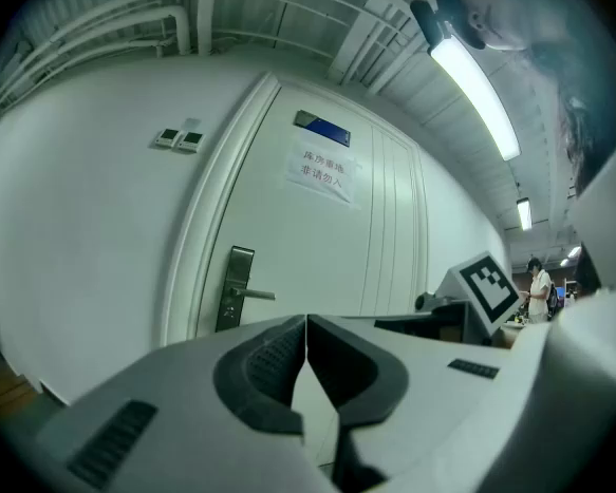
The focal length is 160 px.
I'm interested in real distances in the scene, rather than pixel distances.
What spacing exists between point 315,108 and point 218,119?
480 millimetres

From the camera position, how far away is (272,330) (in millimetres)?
83

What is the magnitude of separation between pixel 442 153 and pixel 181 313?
2139 mm

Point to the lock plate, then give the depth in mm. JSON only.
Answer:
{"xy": [240, 283], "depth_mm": 455}

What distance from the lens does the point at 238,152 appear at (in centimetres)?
50.1

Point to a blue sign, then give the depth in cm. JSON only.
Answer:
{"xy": [322, 130], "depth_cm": 64.2}

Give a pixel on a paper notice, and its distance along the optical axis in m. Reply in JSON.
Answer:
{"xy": [322, 171], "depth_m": 0.612}

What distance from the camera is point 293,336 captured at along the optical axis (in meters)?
0.091

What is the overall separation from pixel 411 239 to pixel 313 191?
56.9cm

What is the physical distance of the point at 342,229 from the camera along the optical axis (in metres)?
0.611

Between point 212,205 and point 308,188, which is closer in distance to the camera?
point 212,205

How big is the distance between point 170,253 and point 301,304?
0.450 meters

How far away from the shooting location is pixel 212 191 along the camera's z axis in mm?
452

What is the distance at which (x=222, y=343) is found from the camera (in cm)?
6.5

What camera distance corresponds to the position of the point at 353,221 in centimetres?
63.4

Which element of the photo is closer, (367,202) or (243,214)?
(243,214)

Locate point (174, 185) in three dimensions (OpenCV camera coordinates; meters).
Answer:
(-0.446, -0.201, 0.417)

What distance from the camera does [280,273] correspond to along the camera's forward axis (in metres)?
0.512

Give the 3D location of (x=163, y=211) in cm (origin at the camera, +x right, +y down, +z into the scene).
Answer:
(-46.5, -10.7, 39.8)

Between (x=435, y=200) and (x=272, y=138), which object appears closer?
(x=272, y=138)
